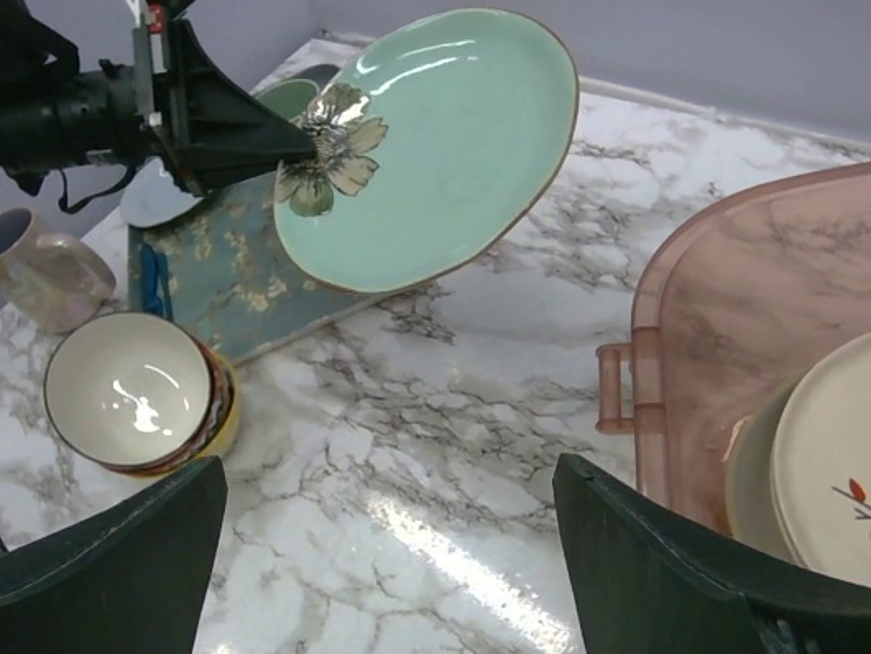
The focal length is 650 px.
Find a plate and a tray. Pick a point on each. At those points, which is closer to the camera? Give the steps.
Plate: pixel (444, 130), depth ≈ 38.4 cm
Tray: pixel (797, 265), depth ≈ 48.4 cm
Compare the depths: 38.4 < 48.4
Closer: plate
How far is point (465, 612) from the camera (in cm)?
41.7
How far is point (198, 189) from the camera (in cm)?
43.5
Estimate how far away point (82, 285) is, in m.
0.684
